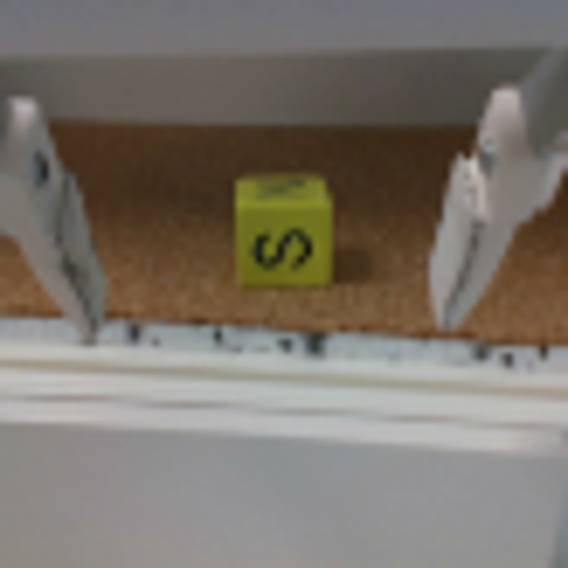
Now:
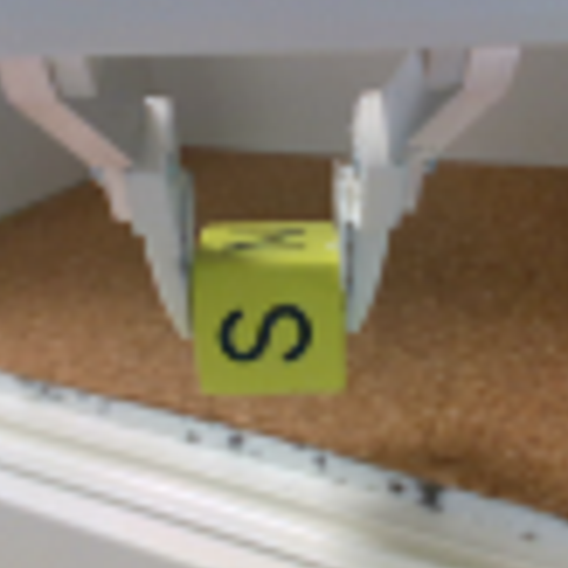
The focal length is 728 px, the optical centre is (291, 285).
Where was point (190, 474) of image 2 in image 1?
[96, 364]
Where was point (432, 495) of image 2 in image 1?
[316, 343]
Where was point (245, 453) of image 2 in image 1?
[144, 342]
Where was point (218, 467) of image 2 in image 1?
[120, 356]
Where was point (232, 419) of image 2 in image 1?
[129, 311]
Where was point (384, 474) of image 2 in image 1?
[275, 333]
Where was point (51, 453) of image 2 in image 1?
out of view
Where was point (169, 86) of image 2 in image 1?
out of view
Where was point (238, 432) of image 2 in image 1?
[137, 323]
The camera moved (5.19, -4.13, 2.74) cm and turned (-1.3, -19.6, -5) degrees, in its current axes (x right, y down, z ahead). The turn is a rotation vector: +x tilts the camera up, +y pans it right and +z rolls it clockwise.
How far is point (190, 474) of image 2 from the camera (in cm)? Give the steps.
Same point in image 1: (96, 364)
Lens distortion: small
With the camera's turn undone = (96, 364) rotated by (1.3, 19.6, 5) degrees = (344, 339)
Shift in x = 344 - 190 = 154 px
Pixels from centre = 344 - 291 = 53 px
Depth = (focal length * move right - pixels from centre * move ahead) / shift = (728 * 5.19 - 53 * 2.74) / 154 = (3778.32 - 145.22) / 154 = 3633.1 / 154 = 23.6 cm
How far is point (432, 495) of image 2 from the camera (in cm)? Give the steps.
Same point in image 1: (316, 343)
Lens distortion: small
With the camera's turn undone = (316, 343) rotated by (1.3, 19.6, 5) degrees = (573, 343)
Shift in y = 343 - 495 = -152 px
Pixels from centre = 343 - 285 = 58 px
Depth = (focal length * move down - pixels from centre * move ahead) / shift = (728 * (-4.13) - 58 * 2.74) / (-152) = (-3006.64 - 158.92) / (-152) = -3165.56 / (-152) = 20.8 cm
